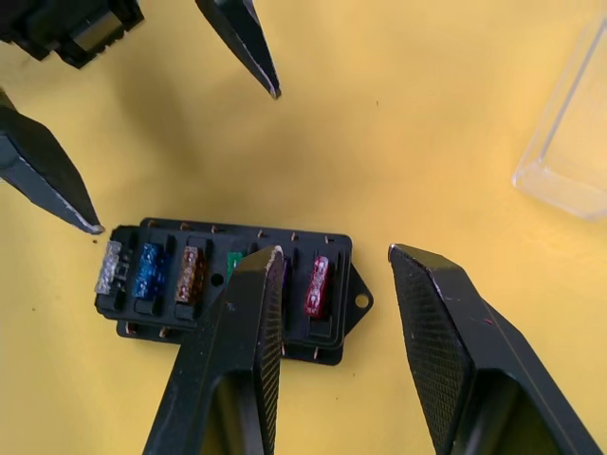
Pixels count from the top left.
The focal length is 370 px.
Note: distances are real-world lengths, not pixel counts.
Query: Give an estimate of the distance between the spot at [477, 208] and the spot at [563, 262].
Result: about 3.8 cm
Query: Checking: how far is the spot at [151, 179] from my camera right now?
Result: about 17.4 cm
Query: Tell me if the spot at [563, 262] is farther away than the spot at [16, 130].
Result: yes
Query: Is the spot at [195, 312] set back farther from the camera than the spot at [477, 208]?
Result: no
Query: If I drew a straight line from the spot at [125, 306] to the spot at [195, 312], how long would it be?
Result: about 2.7 cm
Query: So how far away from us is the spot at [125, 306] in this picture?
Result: about 13.7 cm
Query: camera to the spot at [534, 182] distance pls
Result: about 15.4 cm
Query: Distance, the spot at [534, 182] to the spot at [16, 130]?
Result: about 18.8 cm
